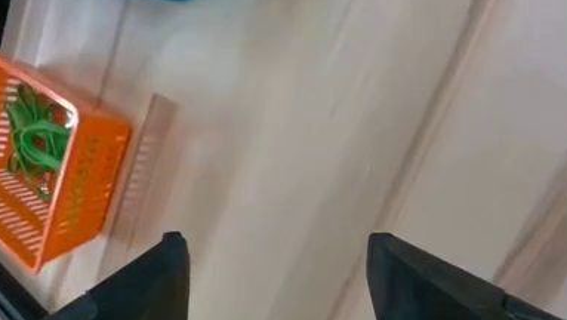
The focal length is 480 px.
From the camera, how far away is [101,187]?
0.31 m

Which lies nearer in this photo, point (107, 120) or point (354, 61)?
point (354, 61)

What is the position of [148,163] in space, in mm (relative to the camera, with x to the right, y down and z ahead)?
(-90, 2, 310)

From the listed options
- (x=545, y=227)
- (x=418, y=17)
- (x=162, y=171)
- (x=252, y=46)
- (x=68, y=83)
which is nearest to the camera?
(x=545, y=227)

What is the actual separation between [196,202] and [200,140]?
38mm

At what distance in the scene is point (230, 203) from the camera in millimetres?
281

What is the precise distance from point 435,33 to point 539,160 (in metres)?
0.07

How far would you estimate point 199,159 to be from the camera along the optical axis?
0.954 feet

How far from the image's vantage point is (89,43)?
336 mm

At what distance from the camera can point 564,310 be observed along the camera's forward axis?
0.20 m

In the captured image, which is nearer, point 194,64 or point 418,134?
point 418,134

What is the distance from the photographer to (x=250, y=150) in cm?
27.4

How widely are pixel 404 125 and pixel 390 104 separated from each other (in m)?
0.01

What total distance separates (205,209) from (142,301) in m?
0.22

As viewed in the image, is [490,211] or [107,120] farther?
[107,120]

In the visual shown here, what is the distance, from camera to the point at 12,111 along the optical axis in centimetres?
35.8

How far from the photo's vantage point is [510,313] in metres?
0.07

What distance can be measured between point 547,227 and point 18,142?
0.35 metres

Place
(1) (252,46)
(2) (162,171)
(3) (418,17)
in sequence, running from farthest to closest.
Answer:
(2) (162,171) > (1) (252,46) > (3) (418,17)

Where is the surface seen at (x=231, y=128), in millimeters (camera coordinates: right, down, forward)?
(-31, -19, 279)

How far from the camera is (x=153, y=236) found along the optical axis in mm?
310

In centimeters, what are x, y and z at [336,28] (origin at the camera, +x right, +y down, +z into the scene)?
(2.6, -6.6, 24.9)

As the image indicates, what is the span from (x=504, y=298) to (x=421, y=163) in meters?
0.16
